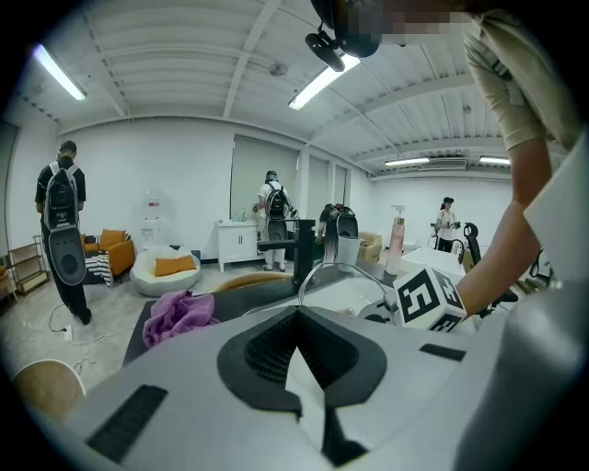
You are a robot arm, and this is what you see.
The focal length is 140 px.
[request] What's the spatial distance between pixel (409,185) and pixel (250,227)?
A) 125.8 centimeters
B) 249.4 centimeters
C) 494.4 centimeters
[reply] C
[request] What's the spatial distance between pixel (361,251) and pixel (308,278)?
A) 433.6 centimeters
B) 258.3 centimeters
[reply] B
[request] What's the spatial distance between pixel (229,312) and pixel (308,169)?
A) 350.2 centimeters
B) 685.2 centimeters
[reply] A
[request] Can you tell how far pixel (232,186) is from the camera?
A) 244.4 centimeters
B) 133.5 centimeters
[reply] A
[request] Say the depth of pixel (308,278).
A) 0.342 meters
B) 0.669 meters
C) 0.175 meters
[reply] A
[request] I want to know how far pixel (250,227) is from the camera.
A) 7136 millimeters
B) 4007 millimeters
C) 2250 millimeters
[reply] C
